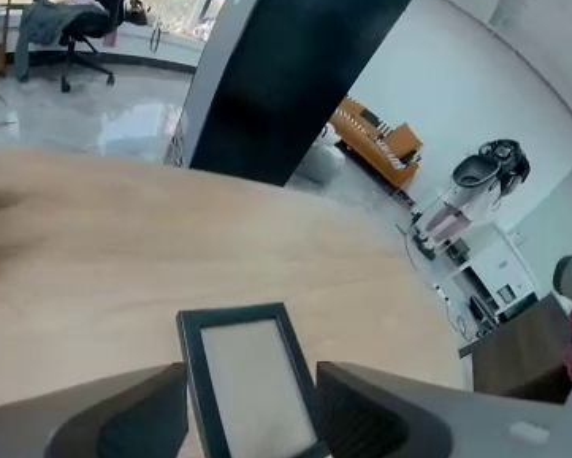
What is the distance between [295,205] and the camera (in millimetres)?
435

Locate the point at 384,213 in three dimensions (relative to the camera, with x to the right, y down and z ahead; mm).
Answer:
(964, -163, 2315)

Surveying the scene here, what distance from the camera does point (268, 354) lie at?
0.673 feet

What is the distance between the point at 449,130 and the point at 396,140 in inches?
28.19

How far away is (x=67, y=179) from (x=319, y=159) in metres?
1.507

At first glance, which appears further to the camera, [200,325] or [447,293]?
[447,293]

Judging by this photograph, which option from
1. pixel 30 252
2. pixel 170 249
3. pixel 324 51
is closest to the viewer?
pixel 30 252

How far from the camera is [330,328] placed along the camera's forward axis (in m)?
0.282

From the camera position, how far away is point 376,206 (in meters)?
2.288

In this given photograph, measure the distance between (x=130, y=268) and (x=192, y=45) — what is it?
2.629 meters

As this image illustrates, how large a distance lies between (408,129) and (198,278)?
138.42 inches

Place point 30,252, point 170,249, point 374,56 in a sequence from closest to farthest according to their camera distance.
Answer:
point 30,252 → point 170,249 → point 374,56

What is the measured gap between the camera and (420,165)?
311.9 centimetres

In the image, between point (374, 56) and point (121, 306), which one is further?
point (374, 56)

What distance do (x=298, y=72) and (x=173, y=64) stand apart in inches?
83.76

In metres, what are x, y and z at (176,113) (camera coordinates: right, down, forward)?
(-0.679, -0.766, 1.371)

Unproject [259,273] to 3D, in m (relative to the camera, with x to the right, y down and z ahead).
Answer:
(-0.031, 0.052, 0.274)

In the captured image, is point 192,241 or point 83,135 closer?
point 192,241

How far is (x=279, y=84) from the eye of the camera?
1.865 feet

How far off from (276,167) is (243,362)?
2.166 feet

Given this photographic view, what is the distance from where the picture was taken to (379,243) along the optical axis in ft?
1.826

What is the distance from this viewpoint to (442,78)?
8.560 feet

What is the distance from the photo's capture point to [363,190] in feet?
7.802
